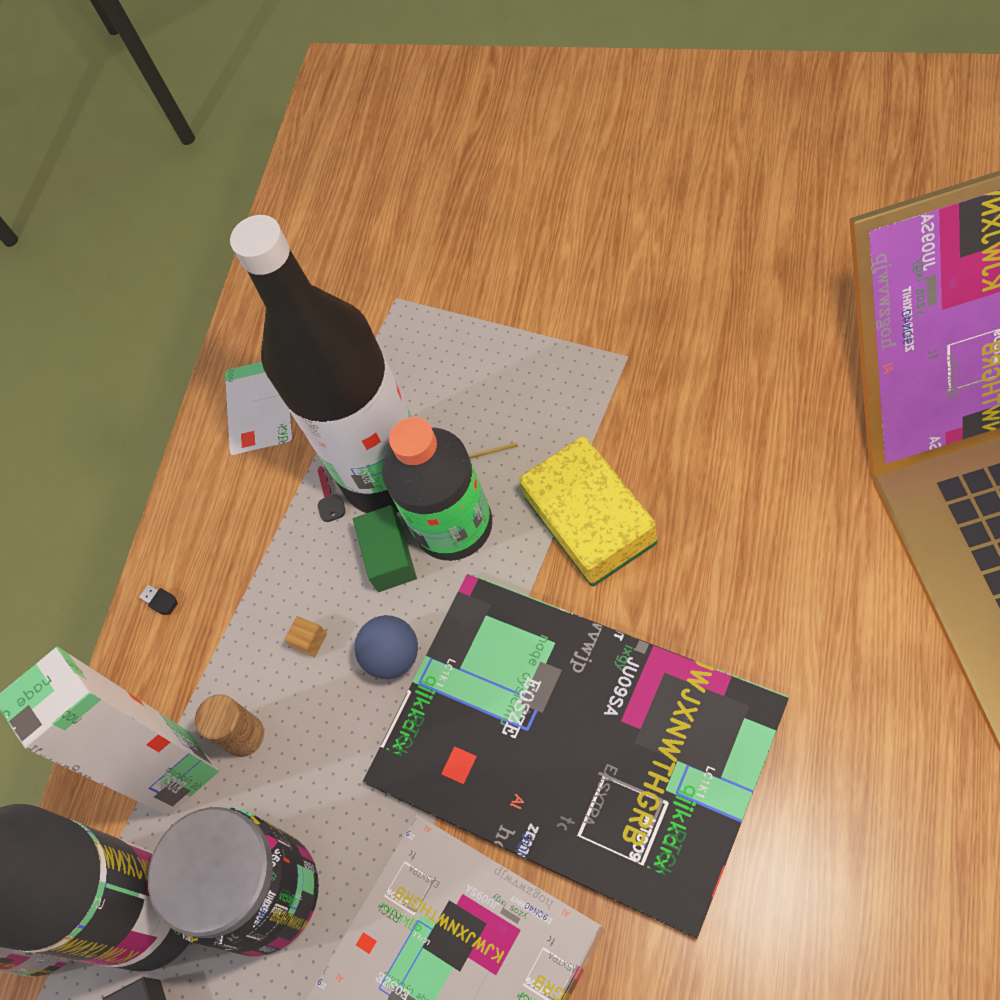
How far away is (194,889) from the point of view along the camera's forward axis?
71.7 cm

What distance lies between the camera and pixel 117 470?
191.7 cm

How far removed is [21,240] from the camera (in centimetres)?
218.1

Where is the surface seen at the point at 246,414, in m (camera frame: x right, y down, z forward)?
(-0.215, -0.072, 0.991)

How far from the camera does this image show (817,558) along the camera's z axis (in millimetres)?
852

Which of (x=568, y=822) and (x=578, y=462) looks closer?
(x=568, y=822)

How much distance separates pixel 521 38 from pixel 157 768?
1.77m

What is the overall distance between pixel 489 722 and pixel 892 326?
0.39m

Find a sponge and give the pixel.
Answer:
[589,510]

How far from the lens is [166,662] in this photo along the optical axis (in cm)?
90.3

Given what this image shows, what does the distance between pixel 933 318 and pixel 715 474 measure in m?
0.20

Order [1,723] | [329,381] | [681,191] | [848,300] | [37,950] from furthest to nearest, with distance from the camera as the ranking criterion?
[1,723] → [681,191] → [848,300] → [329,381] → [37,950]

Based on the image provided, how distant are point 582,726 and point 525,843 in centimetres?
8.8

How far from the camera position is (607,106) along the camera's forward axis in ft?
3.53

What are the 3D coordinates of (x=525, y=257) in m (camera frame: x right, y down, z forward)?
(0.022, -0.210, 1.015)

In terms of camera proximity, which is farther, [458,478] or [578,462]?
[578,462]

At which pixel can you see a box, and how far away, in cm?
(104,733), 71.8 cm

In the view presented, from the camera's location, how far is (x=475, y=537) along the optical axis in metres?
0.88

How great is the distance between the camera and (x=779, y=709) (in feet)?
2.62
